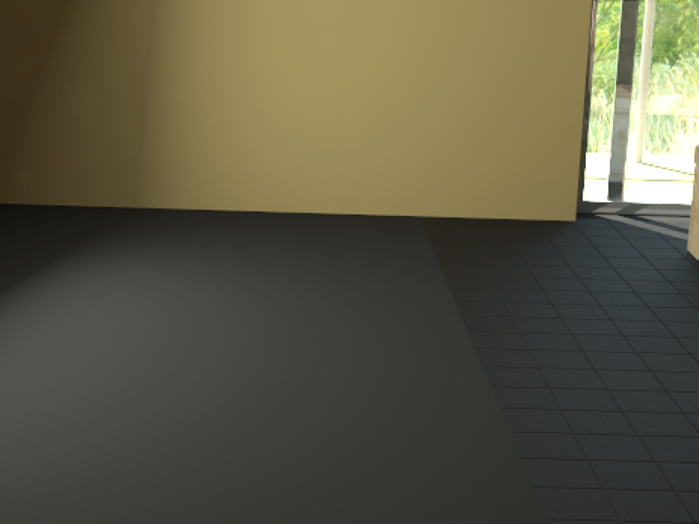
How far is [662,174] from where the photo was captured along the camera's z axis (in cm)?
562

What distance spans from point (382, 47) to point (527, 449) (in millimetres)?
2482

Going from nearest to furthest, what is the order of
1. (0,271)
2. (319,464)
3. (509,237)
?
(319,464) → (0,271) → (509,237)

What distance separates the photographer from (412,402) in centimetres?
341

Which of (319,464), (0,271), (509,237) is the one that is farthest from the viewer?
(509,237)

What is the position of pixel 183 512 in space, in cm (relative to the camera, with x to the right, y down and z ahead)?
(-34, 51, 275)

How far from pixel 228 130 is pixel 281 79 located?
0.30m

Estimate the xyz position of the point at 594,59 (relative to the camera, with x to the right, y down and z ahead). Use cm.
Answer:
(100, -83, 548)

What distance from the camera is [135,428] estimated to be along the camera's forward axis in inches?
125

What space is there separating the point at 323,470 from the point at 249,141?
8.37 feet

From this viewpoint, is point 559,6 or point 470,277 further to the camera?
point 559,6

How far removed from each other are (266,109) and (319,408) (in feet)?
7.23

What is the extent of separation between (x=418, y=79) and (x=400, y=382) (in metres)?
2.04

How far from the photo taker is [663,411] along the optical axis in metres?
3.43

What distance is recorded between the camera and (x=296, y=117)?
5316 mm

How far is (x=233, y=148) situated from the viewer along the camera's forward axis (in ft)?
17.5

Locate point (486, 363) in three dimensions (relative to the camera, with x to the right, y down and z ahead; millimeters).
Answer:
(376, 276, 3723)

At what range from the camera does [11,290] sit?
13.8 feet

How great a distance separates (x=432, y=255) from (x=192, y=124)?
3.81 ft

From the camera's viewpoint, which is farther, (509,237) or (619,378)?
(509,237)

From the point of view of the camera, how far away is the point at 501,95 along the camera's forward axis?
5331mm

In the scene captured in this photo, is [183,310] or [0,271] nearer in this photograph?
[183,310]

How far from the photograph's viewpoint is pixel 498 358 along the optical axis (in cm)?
376
